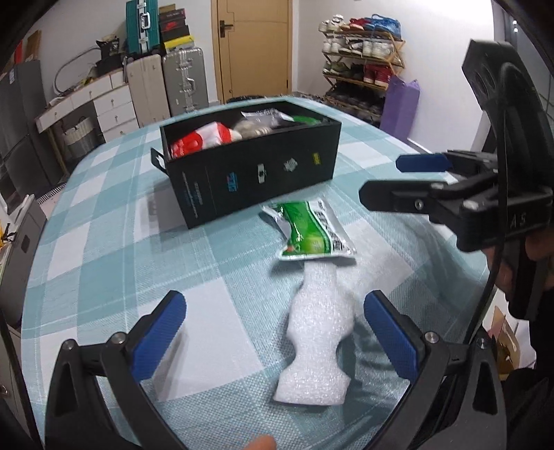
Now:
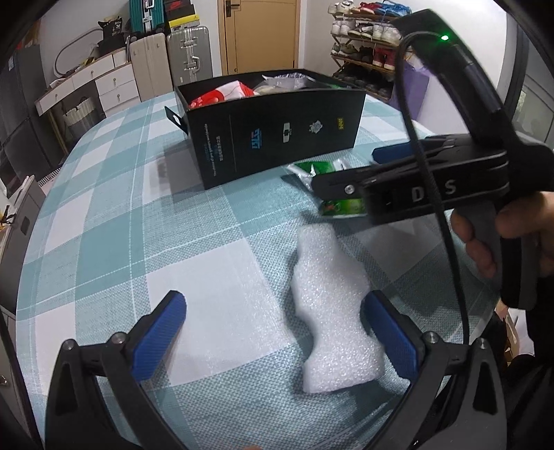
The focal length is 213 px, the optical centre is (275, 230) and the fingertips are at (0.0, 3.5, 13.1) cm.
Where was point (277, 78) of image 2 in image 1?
[255, 115]
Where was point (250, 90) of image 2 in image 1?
[228, 131]
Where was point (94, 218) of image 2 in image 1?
[92, 250]
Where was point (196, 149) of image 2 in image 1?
[177, 195]
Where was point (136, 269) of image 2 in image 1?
[129, 301]
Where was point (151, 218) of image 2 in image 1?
[141, 256]
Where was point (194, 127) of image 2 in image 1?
[173, 177]
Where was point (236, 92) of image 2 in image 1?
[213, 137]
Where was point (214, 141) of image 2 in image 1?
[192, 187]
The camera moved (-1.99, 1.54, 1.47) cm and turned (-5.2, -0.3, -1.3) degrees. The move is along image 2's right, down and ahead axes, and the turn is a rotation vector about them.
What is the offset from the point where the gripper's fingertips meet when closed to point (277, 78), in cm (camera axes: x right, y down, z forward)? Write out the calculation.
Match in image 1: (255, 115)
Lens distortion: too large to triangulate
Depth ~ 18.9 cm
Right of the camera ~ 0.2 cm
Down from the camera ~ -16.5 cm
From the fingertips = (right, down, depth) - fingertips = (0.2, -16.5, 18.9) - (0.0, 3.5, 13.1) = (0.2, -20.0, 5.8) cm
Between the fingers? no
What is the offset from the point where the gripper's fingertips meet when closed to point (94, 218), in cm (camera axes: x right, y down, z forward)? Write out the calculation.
Match in image 1: (92, 250)
Lens distortion: too large to triangulate
Depth ~ 15.6 cm
Right of the camera ~ -18.3 cm
Down from the camera ~ -1.2 cm
From the fingertips = (right, down, depth) - fingertips = (-18.3, -1.2, 15.6) - (0.0, 3.5, 13.1) = (-18.3, -4.7, 2.5) cm
Between the fingers? no
